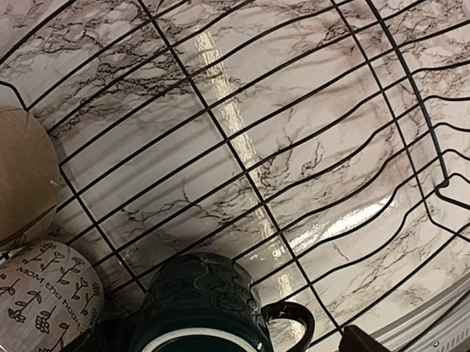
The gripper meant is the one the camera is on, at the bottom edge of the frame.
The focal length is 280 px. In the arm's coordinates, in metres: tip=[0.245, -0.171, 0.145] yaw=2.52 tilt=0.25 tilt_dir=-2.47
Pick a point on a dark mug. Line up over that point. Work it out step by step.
Dark mug: pixel (201, 343)
Where the gripper would land: (210, 233)
Offset right in the picture ≈ -0.009 m
Offset up in the picture ≈ -0.022 m
Picture right, in the arm's axes = (cos(yaw), sin(yaw)) = (cos(2.52), sin(2.52)) = (-0.813, 0.582)
Picture up, in the arm's axes = (-sin(yaw), cos(yaw)) = (-0.582, -0.813)
Move = offset right · picture right + offset up · picture up = -0.009 · (-0.813, 0.582) + (-0.022) · (-0.582, -0.813) = (0.020, 0.013) m
Goal = tip + move = (0.245, -0.171) + (0.020, 0.013) = (0.265, -0.158) m
Length of the move = √(0.020² + 0.013²) = 0.024 m
Lined up before the move (within 0.02 m)? 0.024 ≥ 0.02, so no
